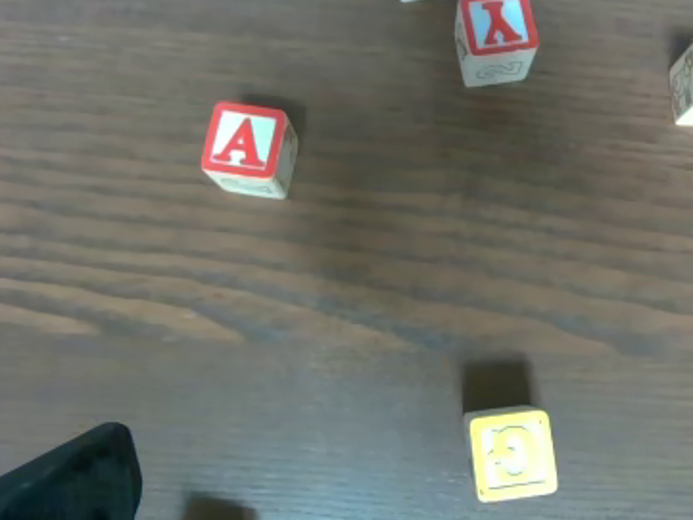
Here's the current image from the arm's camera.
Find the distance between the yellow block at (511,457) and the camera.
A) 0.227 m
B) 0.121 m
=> A
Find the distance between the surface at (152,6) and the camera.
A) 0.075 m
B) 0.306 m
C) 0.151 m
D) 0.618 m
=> B
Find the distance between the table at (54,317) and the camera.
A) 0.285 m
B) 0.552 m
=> A
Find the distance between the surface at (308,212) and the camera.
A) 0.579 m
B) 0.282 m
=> B
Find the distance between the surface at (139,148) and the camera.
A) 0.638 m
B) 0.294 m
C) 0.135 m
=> B
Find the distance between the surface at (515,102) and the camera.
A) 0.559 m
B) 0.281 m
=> B
